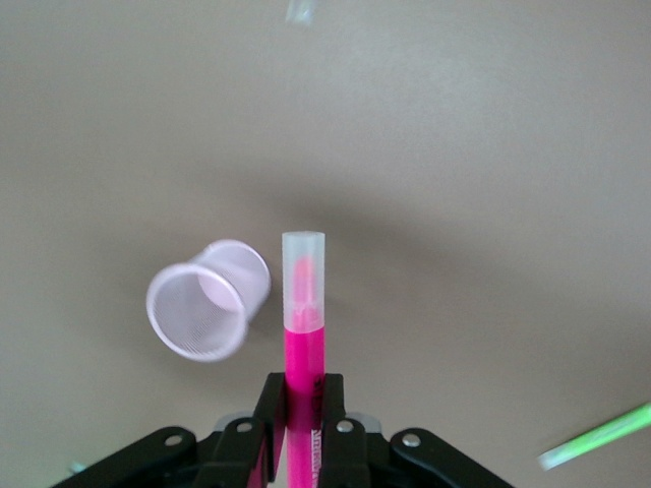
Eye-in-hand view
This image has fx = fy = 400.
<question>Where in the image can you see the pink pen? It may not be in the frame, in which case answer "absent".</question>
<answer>x=303, y=325</answer>
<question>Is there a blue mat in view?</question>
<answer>no</answer>
